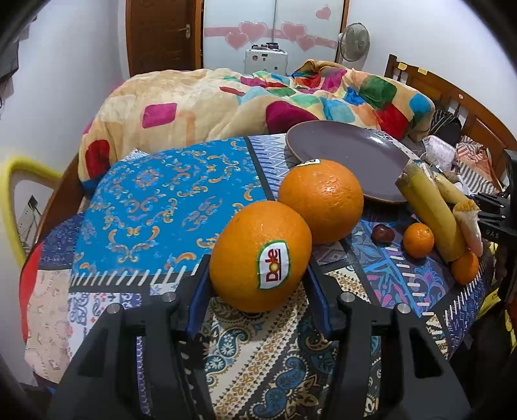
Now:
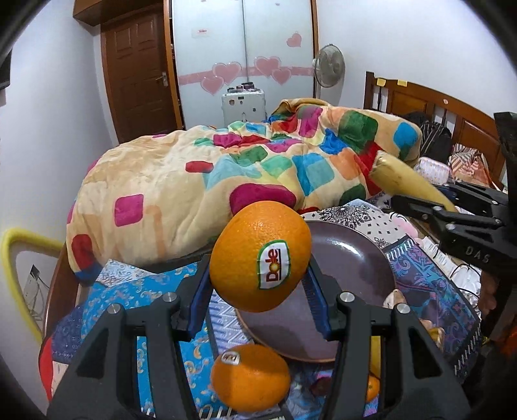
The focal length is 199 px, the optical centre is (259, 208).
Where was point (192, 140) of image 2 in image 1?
[220, 76]
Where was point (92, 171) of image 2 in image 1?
[119, 87]
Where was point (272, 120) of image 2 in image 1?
[295, 76]
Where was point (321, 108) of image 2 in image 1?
[346, 70]
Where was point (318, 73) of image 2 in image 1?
[343, 47]
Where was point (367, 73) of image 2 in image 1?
[390, 55]
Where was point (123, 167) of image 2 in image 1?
[154, 84]
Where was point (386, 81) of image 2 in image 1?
[407, 66]
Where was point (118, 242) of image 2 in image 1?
[142, 143]
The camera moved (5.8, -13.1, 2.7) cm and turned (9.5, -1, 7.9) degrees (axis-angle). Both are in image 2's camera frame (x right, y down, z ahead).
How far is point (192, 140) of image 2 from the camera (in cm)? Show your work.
Match in image 1: (220, 76)
Lens distortion: too large to triangulate
Depth ≈ 76.0 cm
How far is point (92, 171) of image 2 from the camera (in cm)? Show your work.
Match in image 1: (119, 87)
Lens distortion: too large to triangulate
Depth ≈ 48.9 cm
